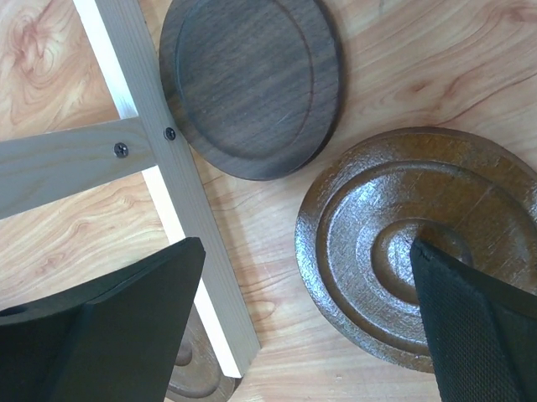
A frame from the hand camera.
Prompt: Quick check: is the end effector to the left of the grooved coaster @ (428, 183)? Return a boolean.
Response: True

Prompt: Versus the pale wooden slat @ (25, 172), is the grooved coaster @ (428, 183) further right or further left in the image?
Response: Right.

